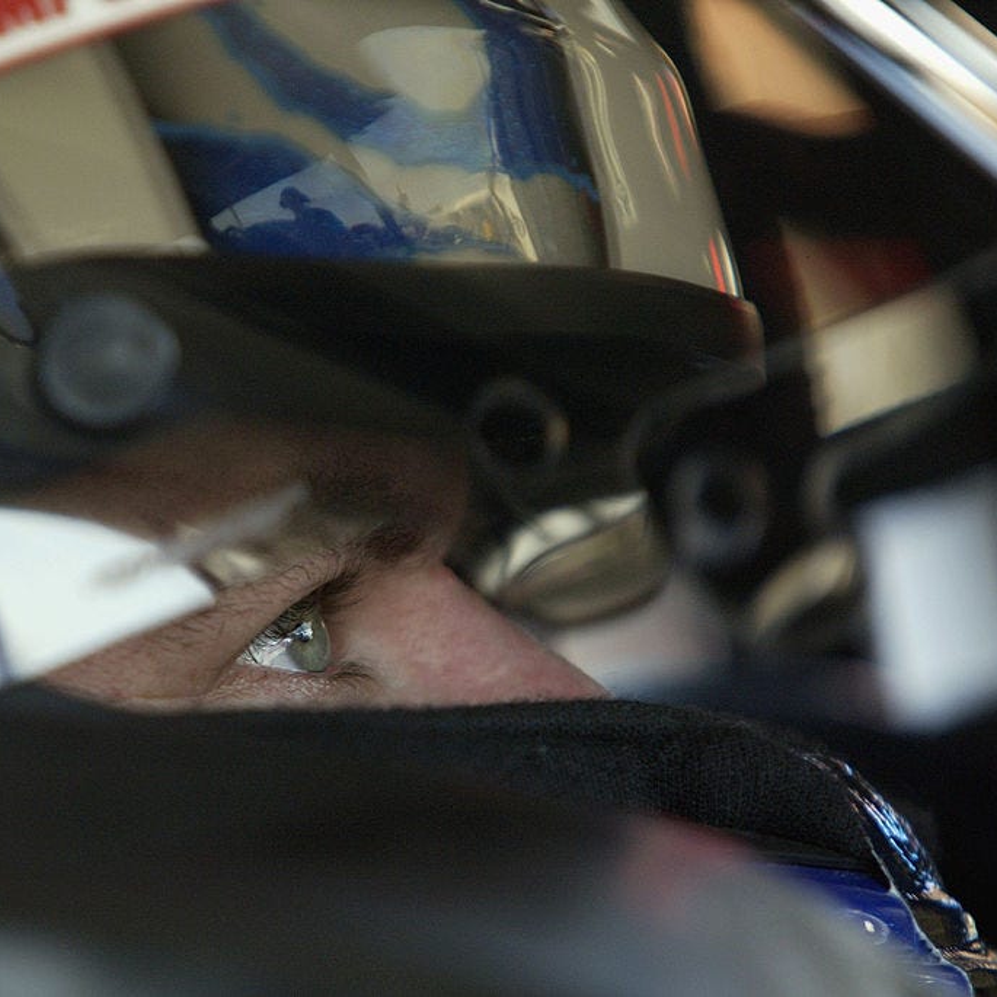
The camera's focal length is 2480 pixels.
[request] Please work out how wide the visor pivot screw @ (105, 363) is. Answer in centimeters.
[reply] Approximately 2.4 centimeters.
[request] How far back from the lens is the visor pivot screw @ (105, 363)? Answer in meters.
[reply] Approximately 0.408 meters.
